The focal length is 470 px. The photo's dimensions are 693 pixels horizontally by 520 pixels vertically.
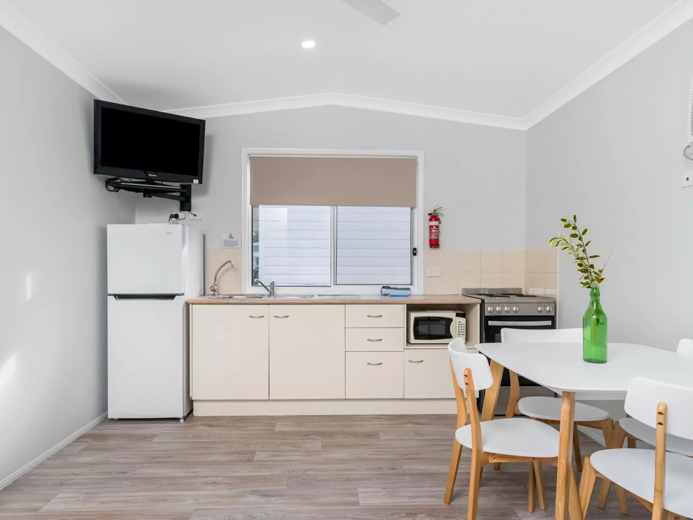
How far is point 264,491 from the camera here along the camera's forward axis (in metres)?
2.50

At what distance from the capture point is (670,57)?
8.54 feet

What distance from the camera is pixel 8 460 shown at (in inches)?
101

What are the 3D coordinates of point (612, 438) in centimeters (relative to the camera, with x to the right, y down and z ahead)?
(123, 83, 221)

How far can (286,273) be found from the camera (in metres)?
4.39

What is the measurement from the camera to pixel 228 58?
328 cm

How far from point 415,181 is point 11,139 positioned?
121 inches

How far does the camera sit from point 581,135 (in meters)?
3.46

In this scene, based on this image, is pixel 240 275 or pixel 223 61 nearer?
pixel 223 61

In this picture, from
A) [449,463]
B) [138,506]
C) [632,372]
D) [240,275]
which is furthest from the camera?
[240,275]

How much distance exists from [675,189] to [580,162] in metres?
0.96

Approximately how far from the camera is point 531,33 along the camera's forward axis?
2849 millimetres

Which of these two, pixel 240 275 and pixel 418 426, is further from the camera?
pixel 240 275

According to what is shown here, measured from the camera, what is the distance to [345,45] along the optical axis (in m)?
3.18

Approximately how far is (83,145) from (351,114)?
87.0 inches

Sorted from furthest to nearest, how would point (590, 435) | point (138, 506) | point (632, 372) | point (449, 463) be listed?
point (590, 435), point (449, 463), point (138, 506), point (632, 372)

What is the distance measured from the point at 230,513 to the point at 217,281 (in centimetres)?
230

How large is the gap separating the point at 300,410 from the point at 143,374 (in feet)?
4.02

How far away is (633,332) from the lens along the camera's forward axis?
2886 millimetres

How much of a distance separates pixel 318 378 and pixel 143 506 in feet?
5.34

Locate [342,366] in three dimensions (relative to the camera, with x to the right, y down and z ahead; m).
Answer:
(-0.04, 0.84, 3.74)

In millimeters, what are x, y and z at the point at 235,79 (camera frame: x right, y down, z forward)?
(-863, -1403, 3674)

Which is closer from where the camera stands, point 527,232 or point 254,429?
point 254,429
